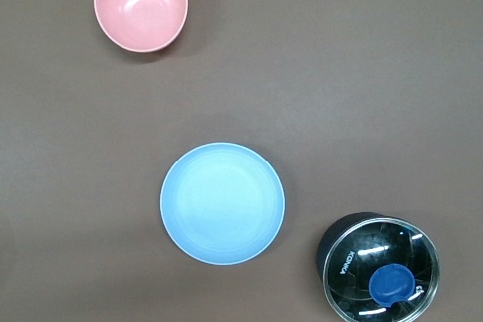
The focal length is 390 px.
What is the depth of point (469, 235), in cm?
64.1
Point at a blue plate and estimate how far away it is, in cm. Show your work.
Pixel: (222, 203)
Edges: (178, 159), (266, 247)
Span in pixels = √((266 − 178)² + (247 − 159)²) = 124 px
Real span ≈ 20.2 cm
Distance from the camera = focal length × real span ÷ span in pixels = 390 × 20.2 ÷ 124 = 63.5 cm
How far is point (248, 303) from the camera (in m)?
0.672
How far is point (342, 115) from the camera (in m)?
0.618
